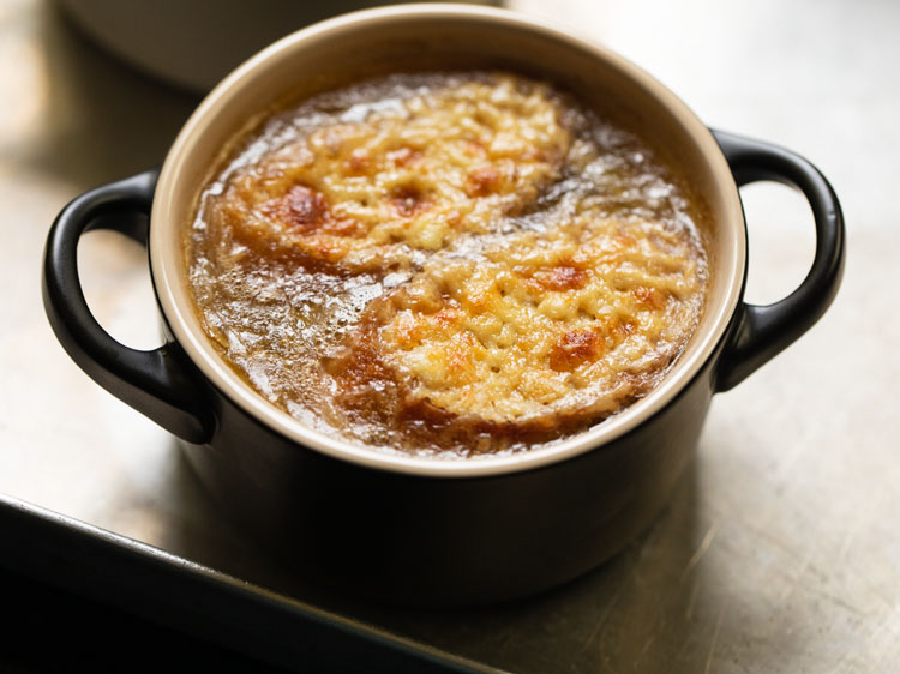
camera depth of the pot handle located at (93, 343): 32.6 centimetres
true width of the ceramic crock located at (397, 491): 15.6 centimetres
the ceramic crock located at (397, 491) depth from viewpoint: 31.2 centimetres
